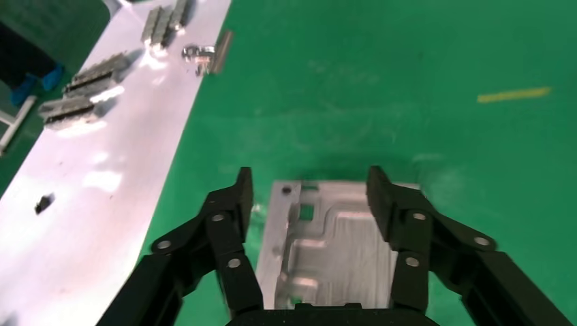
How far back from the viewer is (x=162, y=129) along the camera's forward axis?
51.2cm

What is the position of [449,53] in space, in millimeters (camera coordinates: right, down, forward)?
(150, -103, 276)

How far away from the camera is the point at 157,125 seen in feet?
1.710

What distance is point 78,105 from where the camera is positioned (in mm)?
595

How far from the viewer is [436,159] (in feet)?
0.769

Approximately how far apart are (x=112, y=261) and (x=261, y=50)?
35.9 cm

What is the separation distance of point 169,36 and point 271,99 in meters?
0.450

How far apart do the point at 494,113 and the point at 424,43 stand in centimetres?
9.9

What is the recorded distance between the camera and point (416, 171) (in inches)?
9.24

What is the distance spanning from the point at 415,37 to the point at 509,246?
210 millimetres

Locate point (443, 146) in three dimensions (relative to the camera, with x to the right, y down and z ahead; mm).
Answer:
(125, -13, 238)

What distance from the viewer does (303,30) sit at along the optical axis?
0.349 metres

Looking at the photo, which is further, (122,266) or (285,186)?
(122,266)

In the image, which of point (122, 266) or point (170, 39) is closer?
point (122, 266)

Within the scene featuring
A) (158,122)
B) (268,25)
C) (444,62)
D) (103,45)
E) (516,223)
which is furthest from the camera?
(103,45)

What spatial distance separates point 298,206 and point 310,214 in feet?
0.037

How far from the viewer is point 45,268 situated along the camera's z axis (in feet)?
1.496

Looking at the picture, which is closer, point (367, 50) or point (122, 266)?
point (367, 50)

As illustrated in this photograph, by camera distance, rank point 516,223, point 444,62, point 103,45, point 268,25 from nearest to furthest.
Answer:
point 516,223 → point 444,62 → point 268,25 → point 103,45

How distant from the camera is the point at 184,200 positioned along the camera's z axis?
293mm

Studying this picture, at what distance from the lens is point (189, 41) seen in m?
0.606

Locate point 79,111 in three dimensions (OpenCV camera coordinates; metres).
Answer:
(-0.415, -0.103, 0.586)

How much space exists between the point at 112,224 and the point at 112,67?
0.353 m
